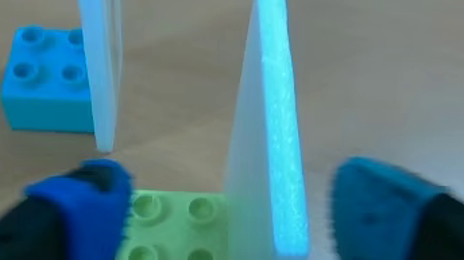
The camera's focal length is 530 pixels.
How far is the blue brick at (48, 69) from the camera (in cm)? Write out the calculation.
Real size ≈ 3.5 cm
Opposite edges: (45, 131), (50, 30)
Size in the image = √((50 − 45)² + (131 − 30)²) = 101 px
Depth = focal length × real size / size in the image = 530 × 3.5 / 101 = 18.4 cm
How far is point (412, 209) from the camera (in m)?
0.106
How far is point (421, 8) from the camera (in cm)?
24.6
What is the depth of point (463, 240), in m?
0.093
